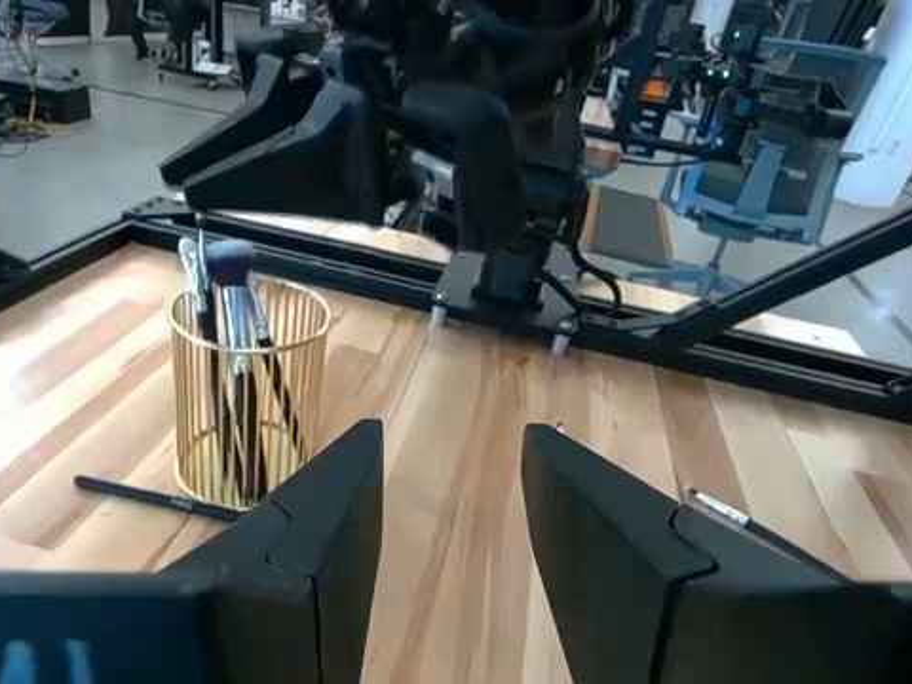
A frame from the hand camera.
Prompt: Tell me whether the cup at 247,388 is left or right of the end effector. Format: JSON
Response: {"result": "left"}

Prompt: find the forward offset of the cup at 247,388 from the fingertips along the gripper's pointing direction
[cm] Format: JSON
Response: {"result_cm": 17.6}

